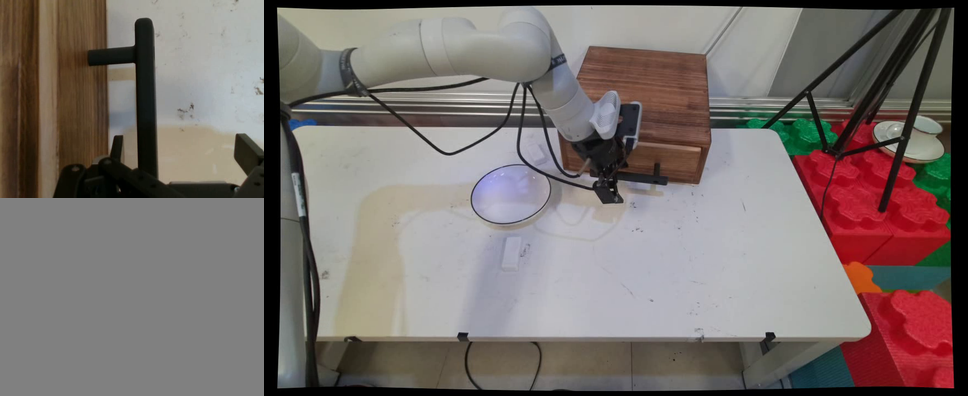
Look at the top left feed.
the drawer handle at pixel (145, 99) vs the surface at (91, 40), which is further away the surface at (91, 40)
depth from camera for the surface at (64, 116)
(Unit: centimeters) 16.8 cm
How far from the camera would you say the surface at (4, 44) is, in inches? 5.8 in
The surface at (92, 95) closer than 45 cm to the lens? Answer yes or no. yes
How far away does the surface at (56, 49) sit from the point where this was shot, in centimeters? 16.4 cm
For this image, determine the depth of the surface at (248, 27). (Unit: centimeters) 24.9 cm
